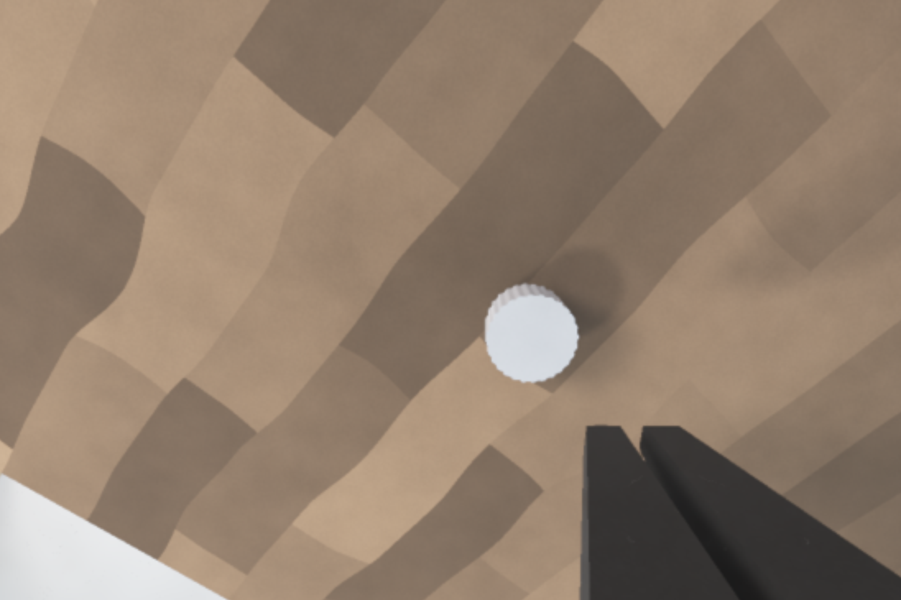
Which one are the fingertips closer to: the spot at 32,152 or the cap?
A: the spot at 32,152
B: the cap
B

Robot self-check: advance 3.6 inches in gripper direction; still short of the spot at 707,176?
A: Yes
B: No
B

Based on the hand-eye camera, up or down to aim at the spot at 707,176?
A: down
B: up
B

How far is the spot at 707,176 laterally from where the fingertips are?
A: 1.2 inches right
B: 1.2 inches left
A

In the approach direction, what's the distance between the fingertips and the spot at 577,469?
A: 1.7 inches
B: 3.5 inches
A

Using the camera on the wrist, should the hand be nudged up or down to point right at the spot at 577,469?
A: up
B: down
B

